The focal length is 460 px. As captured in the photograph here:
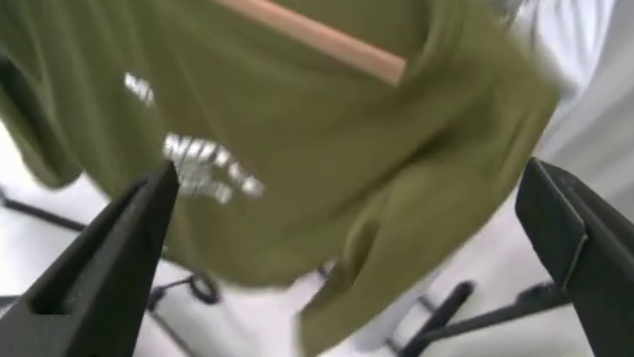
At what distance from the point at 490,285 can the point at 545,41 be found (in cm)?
105.3

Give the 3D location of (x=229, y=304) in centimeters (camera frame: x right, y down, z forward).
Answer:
(-21.4, 30.3, 110.1)

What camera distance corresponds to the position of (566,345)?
47.81 inches

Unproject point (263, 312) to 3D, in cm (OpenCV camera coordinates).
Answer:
(-13.3, 32.6, 111.0)

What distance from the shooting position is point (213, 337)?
106.1cm

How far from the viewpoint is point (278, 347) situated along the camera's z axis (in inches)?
42.72

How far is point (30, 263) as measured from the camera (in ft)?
3.453

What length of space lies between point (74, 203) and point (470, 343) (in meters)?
1.067

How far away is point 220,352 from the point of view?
105.3cm

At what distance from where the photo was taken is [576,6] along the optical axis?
0.296m

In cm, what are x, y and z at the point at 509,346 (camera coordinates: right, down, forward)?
(49.9, 43.7, 117.9)

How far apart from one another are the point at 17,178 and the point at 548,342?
144.3 cm

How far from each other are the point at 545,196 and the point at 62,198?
1.230 m

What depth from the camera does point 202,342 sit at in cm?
105.1

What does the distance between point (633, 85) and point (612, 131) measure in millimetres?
133

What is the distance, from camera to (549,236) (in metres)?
0.125

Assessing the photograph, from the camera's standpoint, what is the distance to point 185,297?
108.8 centimetres
